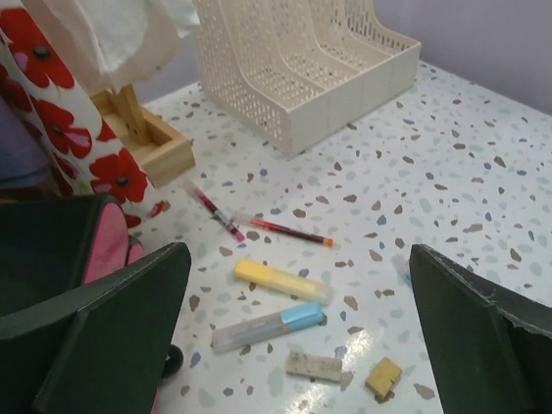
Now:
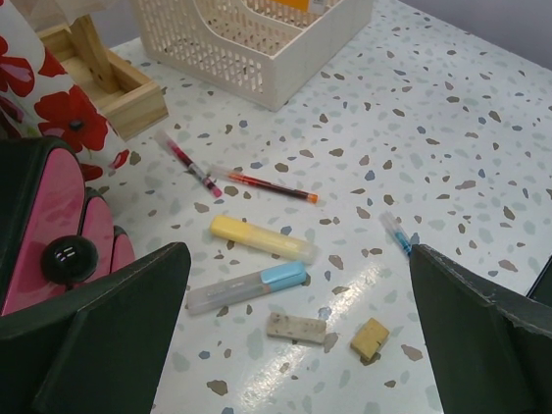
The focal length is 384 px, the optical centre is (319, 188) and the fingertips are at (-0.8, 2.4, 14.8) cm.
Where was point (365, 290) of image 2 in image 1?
[378, 330]
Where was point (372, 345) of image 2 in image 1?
[385, 384]
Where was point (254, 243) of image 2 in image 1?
[274, 285]
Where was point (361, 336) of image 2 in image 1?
[375, 375]
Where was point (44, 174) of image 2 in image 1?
[99, 226]
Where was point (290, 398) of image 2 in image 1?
out of view
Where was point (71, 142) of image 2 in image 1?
[117, 196]
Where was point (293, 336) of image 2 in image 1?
[311, 374]
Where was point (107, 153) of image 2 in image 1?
[146, 204]
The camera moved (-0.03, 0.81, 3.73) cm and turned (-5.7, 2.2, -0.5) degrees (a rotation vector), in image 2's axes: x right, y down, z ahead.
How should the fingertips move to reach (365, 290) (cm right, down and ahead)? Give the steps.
In image 1: (378, 330)
Lens distortion: small
With the camera's turn undone = (378, 330) rotated by (5.7, -2.2, 0.5) degrees = (360, 288)
Parallax in x = 360 - 365 = -5 px, too small to triangulate
Depth ≈ 39.2 cm
Right of the camera = (x - centre x) * depth / focal length = (365 - 319) * 39.2 / 384 = 4.7 cm
Down from the camera = (y - centre y) * depth / focal length = (290 - 188) * 39.2 / 384 = 10.4 cm
Offset = (right, down, depth) - fingertips = (4.7, 10.4, 39.2) - (-0.8, 2.4, 14.8) = (5.5, 8.0, 24.4) cm
Between the fingers? no
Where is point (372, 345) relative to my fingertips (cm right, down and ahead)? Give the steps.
In image 1: (385, 384)
Lens distortion: small
With the camera's turn undone = (385, 384) rotated by (5.7, -2.2, 0.5) degrees = (366, 338)
Parallax in y = 338 - 345 = -7 px, too small to triangulate
Depth ≈ 34.6 cm
Right of the camera ≈ 4.7 cm
Down from the camera ≈ 14.3 cm
Offset = (right, down, depth) - fingertips = (4.7, 14.3, 34.6) - (-0.8, 2.4, 14.8) = (5.5, 11.9, 19.8) cm
Between the fingers? no
